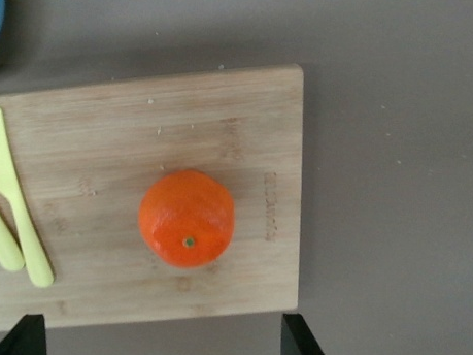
Prompt: If I'm looking through this camera, how far away is the cutting board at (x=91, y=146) in mm? A rough figure will do.
Response: Approximately 318 mm

Prompt: Please say distance from gripper finger tip until the orange at (x=188, y=207). Use mm. A rough figure will do.
Response: Approximately 127 mm

Prompt: From the hand camera, give the cutting board's vertical offset from the gripper centerline. Use mm. A rough figure will do.
Response: 69 mm up

Prompt: By how much, and which way, is the cutting board off to the side of the gripper in mm? A rough figure will do.
Response: 69 mm to the left

